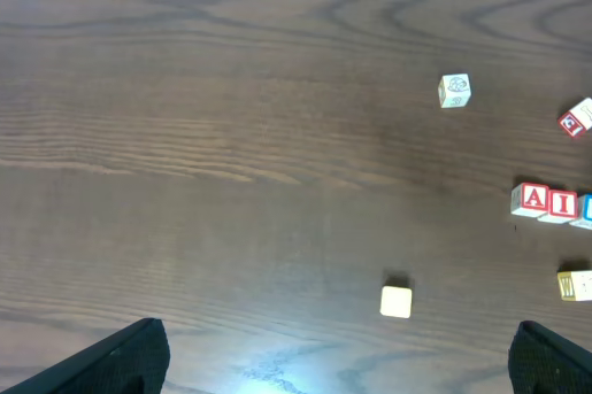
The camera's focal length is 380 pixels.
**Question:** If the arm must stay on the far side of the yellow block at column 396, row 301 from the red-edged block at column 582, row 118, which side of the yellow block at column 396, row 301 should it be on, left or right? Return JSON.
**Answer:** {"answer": "left"}

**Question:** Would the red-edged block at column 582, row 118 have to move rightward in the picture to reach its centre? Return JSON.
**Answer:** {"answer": "no"}

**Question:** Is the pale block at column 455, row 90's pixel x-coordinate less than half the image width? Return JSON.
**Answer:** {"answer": "no"}

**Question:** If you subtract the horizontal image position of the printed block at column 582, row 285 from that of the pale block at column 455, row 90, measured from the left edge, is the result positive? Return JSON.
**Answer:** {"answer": "no"}

